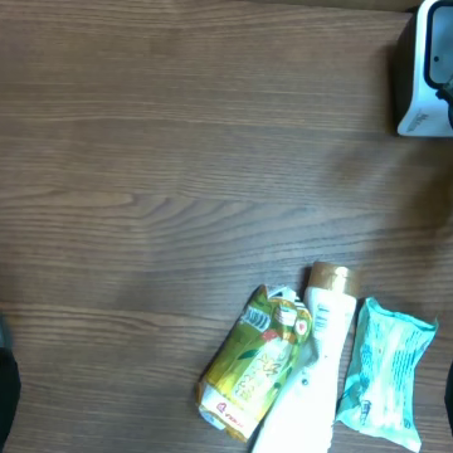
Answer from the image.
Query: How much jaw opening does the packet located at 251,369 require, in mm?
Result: ~65 millimetres
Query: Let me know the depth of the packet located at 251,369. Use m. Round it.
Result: ~0.36 metres
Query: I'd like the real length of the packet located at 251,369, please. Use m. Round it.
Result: ~0.14 metres
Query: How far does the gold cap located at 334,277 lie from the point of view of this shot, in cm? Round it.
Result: ~38 centimetres
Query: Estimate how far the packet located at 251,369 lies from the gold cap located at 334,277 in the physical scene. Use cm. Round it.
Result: ~11 centimetres
